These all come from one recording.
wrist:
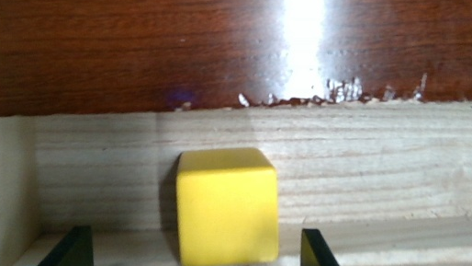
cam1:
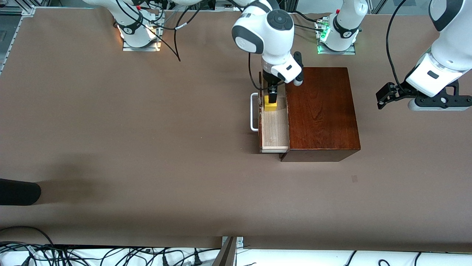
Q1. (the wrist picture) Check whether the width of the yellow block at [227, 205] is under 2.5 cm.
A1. Nope.

